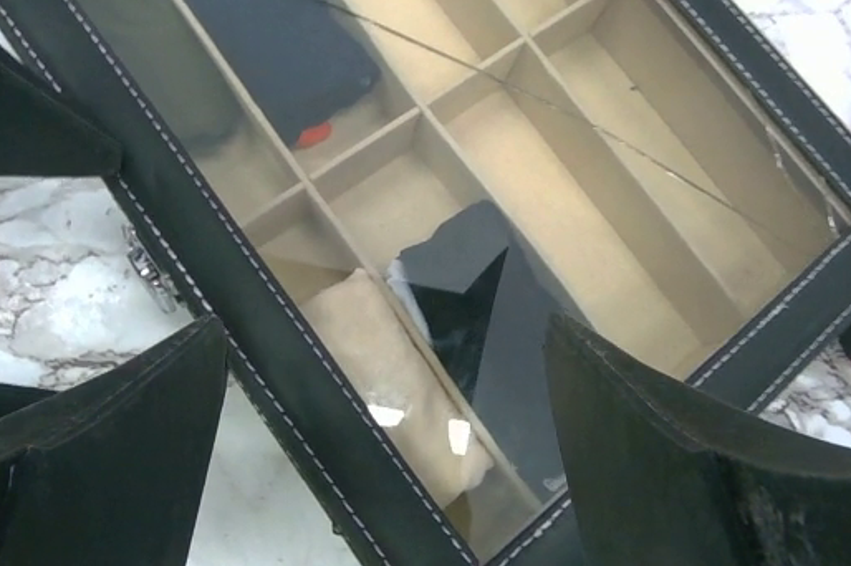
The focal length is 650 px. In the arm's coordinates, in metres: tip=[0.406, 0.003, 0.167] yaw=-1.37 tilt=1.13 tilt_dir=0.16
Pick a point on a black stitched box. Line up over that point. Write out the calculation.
Black stitched box: at (432, 101)
Going straight down, the gripper lands at: (371, 364)
Offset right in the image ≈ 0.026 m
Offset up in the image ≈ 0.111 m
Image right, in the arm's axes = (cos(yaw), sin(yaw)) = (cos(-1.37), sin(-1.37)) = (0.199, -0.980)
Image up, in the arm's axes = (-sin(yaw), cos(yaw)) = (0.980, 0.199)
Move = offset right * image right + offset up * image up = 0.026 * (0.199, -0.980) + 0.111 * (0.980, 0.199) = (0.114, -0.003) m
New position = tip + move = (0.406, 0.003) + (0.114, -0.003) = (0.520, 0.000) m
Length of the move = sqrt(0.114^2 + (-0.003)^2) = 0.114 m
Lined up before moving (within 0.02 m)? 0.114 >= 0.02, so no
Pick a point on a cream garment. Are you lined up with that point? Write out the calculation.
Cream garment: at (360, 328)
Going straight down, the gripper lands at: (371, 364)
Offset right in the image ≈ -0.004 m
Offset up in the image ≈ 0.013 m
Image right, in the arm's axes = (cos(yaw), sin(yaw)) = (cos(-1.37), sin(-1.37)) = (0.199, -0.980)
Image up, in the arm's axes = (-sin(yaw), cos(yaw)) = (0.980, 0.199)
Move = offset right * image right + offset up * image up = -0.004 * (0.199, -0.980) + 0.013 * (0.980, 0.199) = (0.012, 0.007) m
New position = tip + move = (0.406, 0.003) + (0.012, 0.007) = (0.418, 0.010) m
Length of the move = sqrt(0.012^2 + 0.007^2) = 0.014 m
Lined up (within 0.02 m)? 0.014 < 0.02, so yes
